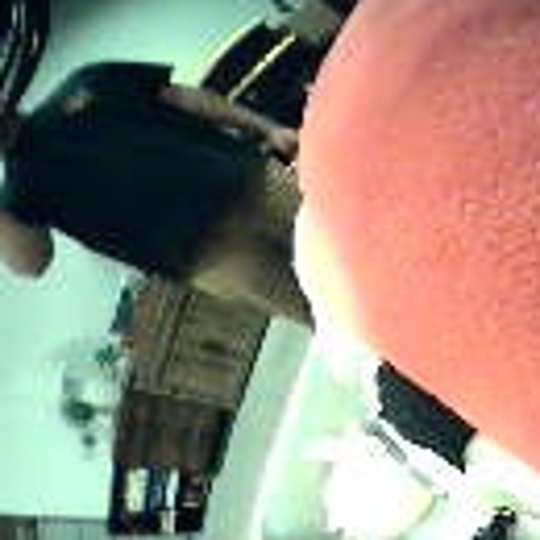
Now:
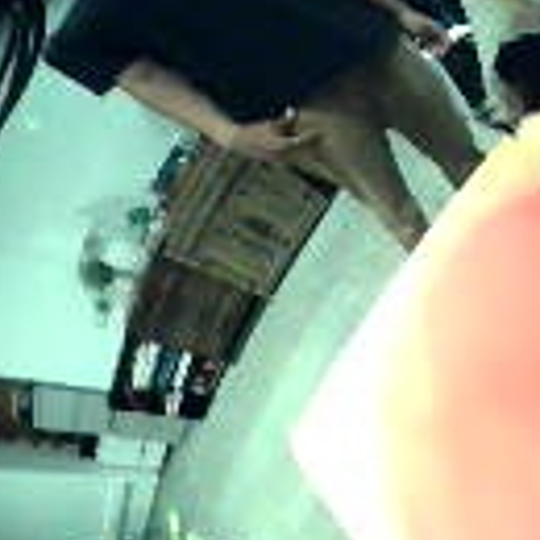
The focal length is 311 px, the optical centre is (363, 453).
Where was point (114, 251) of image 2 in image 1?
[89, 390]
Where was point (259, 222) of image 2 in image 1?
[214, 342]
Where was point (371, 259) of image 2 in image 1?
[315, 356]
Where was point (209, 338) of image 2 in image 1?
[191, 455]
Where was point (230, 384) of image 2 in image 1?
[219, 494]
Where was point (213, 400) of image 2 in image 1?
[206, 512]
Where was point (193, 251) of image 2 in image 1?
[160, 379]
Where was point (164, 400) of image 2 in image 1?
[159, 519]
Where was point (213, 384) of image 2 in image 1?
[203, 496]
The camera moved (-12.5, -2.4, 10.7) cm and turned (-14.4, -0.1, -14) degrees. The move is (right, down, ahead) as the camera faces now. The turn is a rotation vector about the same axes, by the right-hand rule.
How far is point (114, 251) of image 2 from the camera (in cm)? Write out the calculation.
In image 1: (89, 390)
Lens distortion: too large to triangulate
Depth by eye: about 134.3 cm
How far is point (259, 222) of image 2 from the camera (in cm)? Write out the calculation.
In image 1: (214, 342)
Lens distortion: too large to triangulate
Depth by eye: about 158.3 cm
